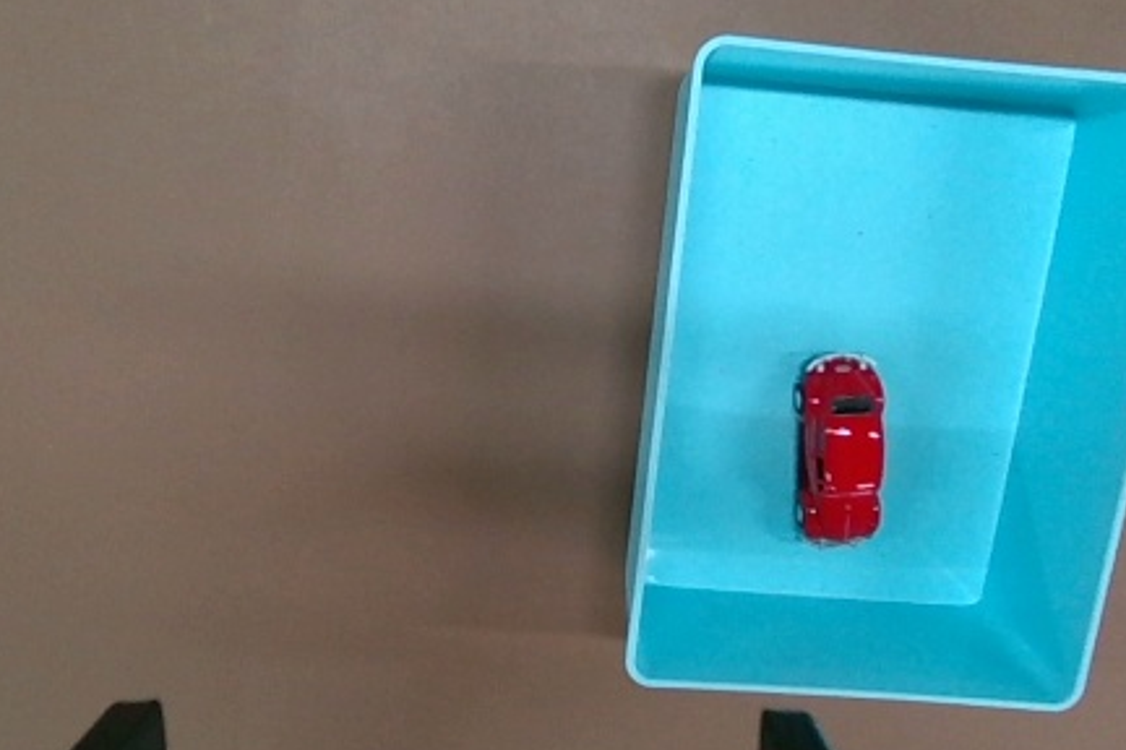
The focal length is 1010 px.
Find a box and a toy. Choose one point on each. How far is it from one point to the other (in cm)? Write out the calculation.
Box: pixel (1103, 368), depth ≈ 53.1 cm
Toy: pixel (840, 449), depth ≈ 54.2 cm
Difference across the image ≈ 14.4 cm
Depth difference = 54.2 - 53.1 = 1.1 cm
Straight-line distance = √(difference across the image² + depth difference²) = √(14.4² + 1.1²) = 14.4 cm
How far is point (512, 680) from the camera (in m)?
0.625
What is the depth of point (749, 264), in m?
0.570
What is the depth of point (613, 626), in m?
0.618
